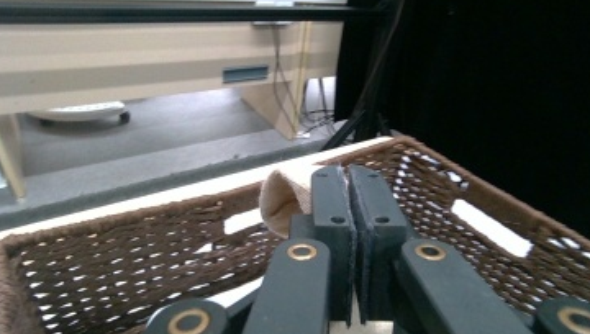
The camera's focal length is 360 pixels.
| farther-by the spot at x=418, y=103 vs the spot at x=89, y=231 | 1.41 m |
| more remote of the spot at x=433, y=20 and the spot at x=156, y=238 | the spot at x=433, y=20 |
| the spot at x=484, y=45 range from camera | 1.33 m |
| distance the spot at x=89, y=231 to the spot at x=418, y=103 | 1.63 m |
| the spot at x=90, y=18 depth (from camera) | 0.94 m |
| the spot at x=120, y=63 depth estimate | 1.33 m |
